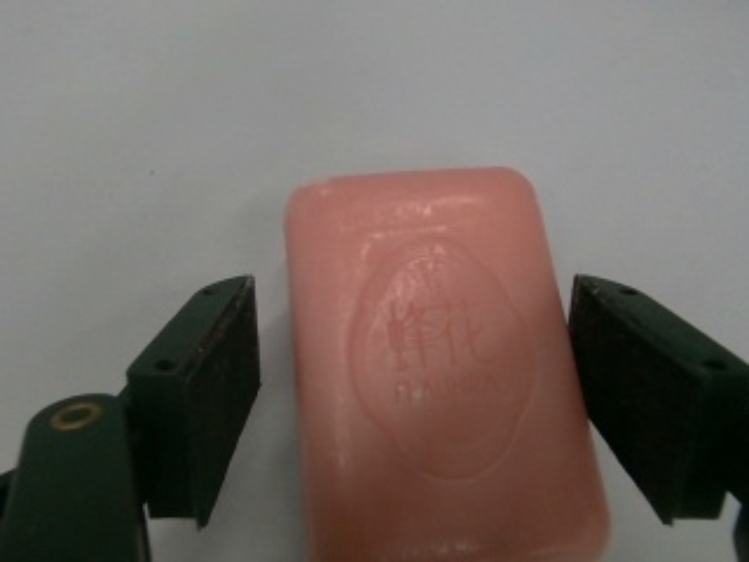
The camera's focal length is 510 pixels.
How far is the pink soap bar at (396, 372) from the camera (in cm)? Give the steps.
True size ≈ 4.6 cm
Opposite edges: (299, 380), (572, 360)
Apparent size = √((572 - 299)² + (380 - 360)²) = 274 px
Distance = focal length × true size / apparent size = 510 × 4.6 / 274 = 8.6 cm
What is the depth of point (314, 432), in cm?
8.9
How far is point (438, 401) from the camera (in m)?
0.088
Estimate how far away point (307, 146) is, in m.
0.134
